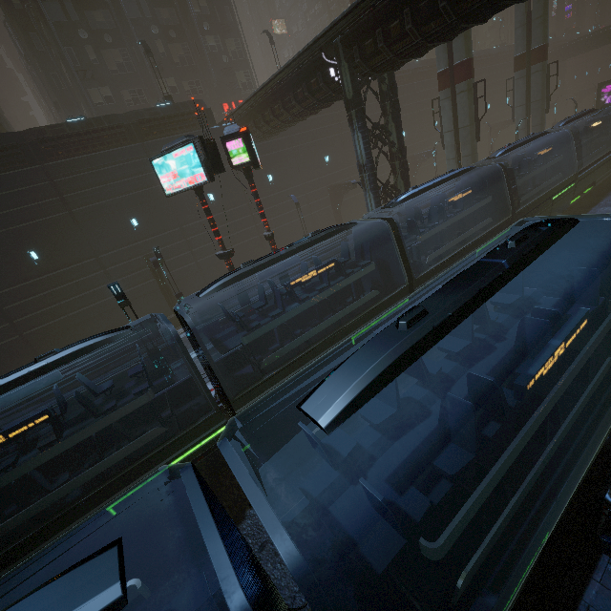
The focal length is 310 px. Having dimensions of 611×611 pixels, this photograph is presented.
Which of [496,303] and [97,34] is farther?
[97,34]

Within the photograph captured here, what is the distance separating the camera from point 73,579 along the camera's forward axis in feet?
7.67

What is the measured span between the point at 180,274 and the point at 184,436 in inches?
718

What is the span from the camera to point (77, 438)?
23.0 feet

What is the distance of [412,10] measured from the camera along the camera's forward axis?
10.8 m

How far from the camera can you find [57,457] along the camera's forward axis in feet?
29.1

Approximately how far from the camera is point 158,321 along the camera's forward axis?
23.8 metres

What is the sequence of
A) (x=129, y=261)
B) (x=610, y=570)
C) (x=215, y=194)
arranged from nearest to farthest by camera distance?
1. (x=610, y=570)
2. (x=129, y=261)
3. (x=215, y=194)

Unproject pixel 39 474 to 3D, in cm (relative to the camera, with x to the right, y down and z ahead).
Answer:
(-719, 458, 827)

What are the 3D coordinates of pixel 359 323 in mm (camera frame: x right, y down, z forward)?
(1957, 641, 11086)

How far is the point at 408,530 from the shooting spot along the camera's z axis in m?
3.20

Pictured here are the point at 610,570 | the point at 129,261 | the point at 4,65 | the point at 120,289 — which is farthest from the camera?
the point at 4,65

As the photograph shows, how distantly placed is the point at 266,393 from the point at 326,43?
16.2 m

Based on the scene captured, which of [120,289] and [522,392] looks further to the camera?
[120,289]

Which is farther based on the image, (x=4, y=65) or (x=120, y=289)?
(x=4, y=65)

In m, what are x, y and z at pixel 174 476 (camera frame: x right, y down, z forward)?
(-3.54, 4.63, 8.25)

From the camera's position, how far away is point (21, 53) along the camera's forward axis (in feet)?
107

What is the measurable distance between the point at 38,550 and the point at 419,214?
55.3 feet

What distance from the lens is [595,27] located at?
61.0m

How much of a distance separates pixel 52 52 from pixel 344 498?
42.3m

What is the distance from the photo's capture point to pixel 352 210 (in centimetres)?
3278

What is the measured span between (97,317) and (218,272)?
923 cm

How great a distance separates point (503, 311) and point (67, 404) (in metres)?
11.3
